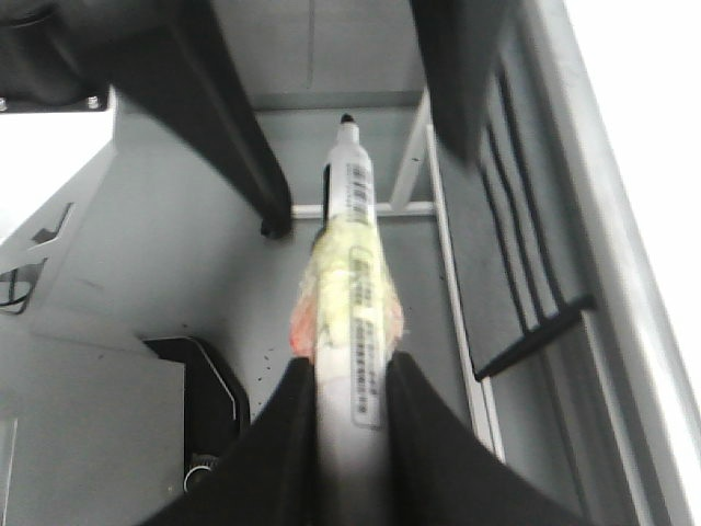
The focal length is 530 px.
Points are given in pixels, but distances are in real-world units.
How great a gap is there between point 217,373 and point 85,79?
62.6 centimetres

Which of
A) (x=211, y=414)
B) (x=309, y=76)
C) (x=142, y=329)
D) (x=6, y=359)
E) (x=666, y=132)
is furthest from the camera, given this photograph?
(x=309, y=76)

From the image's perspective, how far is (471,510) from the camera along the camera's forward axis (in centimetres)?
6.4

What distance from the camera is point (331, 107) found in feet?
4.330

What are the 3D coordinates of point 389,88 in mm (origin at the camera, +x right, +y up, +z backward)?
(81, 383, -1262)

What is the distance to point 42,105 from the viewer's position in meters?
0.434

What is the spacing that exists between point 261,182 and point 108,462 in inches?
24.95

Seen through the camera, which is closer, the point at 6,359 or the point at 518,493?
the point at 518,493

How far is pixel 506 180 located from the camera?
0.536 meters

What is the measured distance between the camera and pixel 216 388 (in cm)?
93.4

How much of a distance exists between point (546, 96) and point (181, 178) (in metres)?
0.996

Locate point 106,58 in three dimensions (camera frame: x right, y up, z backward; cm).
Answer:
(-4.4, 3.4, -9.5)

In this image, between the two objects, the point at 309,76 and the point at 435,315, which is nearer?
the point at 435,315

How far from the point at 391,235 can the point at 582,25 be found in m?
0.851

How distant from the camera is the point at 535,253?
48.1cm

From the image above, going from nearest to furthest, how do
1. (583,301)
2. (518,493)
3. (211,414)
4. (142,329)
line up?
(518,493)
(583,301)
(211,414)
(142,329)

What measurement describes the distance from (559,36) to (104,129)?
355mm

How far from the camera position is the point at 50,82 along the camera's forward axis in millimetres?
409

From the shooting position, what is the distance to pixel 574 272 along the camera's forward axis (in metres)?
0.426

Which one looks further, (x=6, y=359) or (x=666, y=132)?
(x=6, y=359)

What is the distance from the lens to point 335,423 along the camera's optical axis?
0.096 metres

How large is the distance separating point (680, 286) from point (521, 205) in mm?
226

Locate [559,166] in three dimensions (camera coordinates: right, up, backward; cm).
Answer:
(16.6, 7.0, -43.9)
